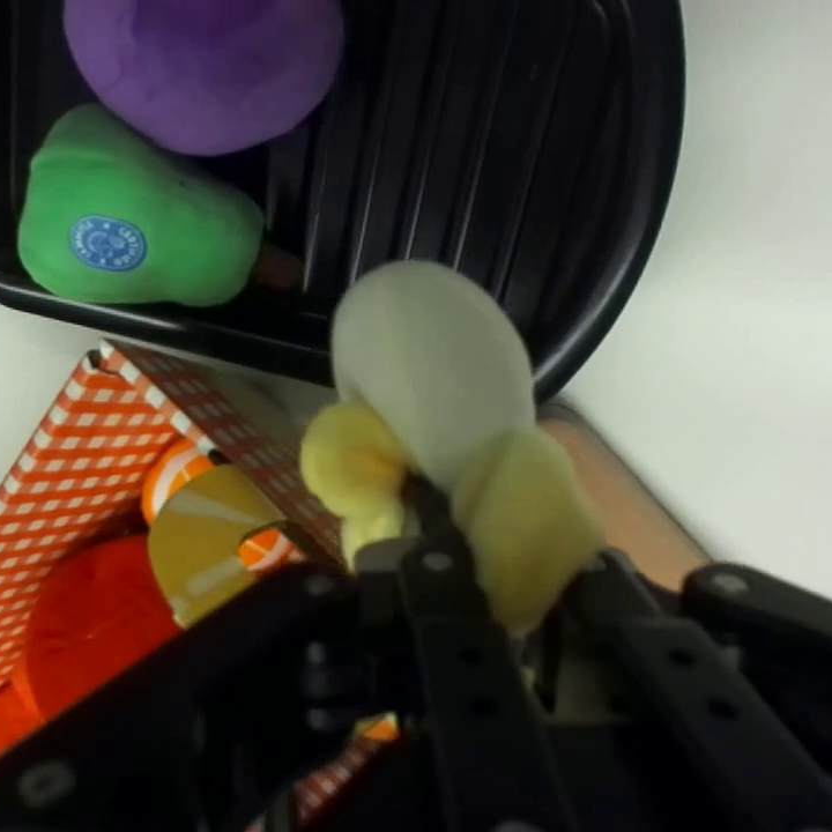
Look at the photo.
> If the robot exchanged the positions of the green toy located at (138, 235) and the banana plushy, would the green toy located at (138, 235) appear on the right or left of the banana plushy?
right
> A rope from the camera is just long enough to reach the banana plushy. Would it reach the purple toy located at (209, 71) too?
no
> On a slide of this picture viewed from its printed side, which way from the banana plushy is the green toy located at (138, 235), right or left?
left
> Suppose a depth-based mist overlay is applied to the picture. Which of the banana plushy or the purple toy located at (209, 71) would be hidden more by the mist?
the purple toy
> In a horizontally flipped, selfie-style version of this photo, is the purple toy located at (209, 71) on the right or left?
right
